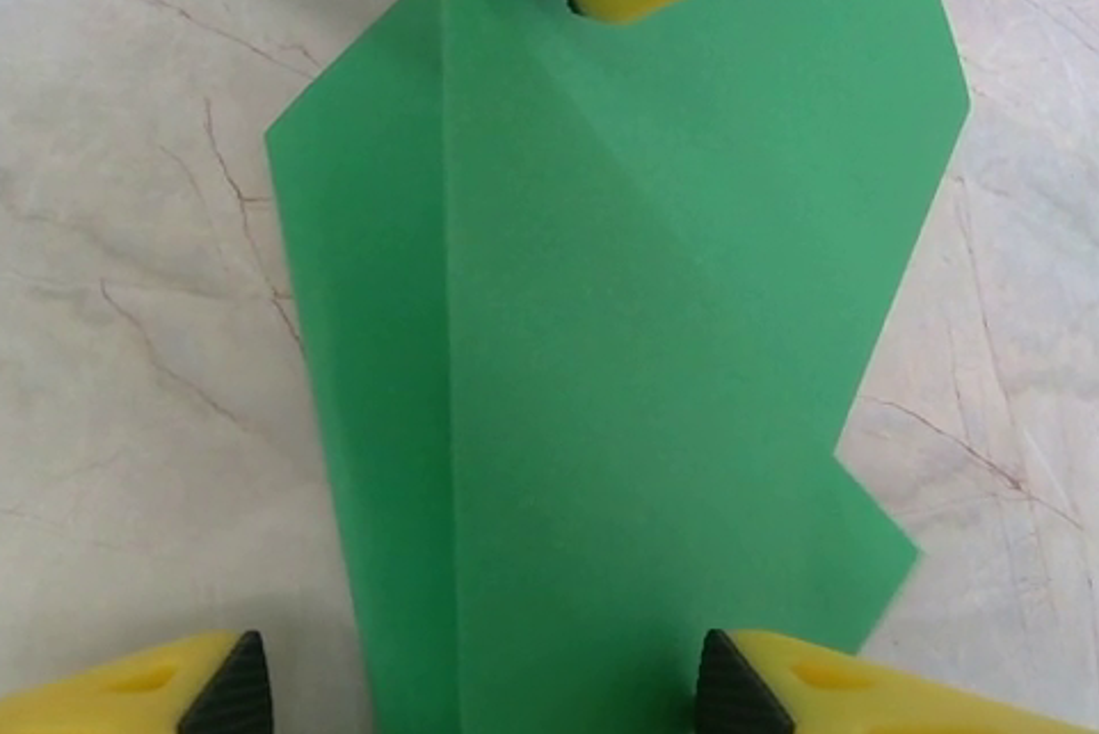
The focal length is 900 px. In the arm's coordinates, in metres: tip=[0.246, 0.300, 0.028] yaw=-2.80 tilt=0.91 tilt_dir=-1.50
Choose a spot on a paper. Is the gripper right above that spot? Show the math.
Paper: pixel (611, 520)
Going straight down, the gripper lands at: (485, 678)
Error right in the picture ~ 0.016 m
Error up in the picture ~ 0.017 m
Picture right, in the arm's axes = (cos(yaw), sin(yaw)) = (cos(-2.80), sin(-2.80)) = (-0.942, -0.335)
Picture up, in the arm's axes = (-sin(yaw), cos(yaw)) = (0.335, -0.942)
Move = error right * picture right + error up * picture up = 0.016 * (-0.942, -0.335) + 0.017 * (0.335, -0.942) = (-0.009, -0.021) m
Goal = tip + move = (0.246, 0.300) + (-0.009, -0.021) = (0.237, 0.279) m
Length of the move = sqrt((-0.009)**2 + (-0.021)**2) = 0.023 m
Lined up (within 0.02 m)? 0.023 >= 0.02, so no
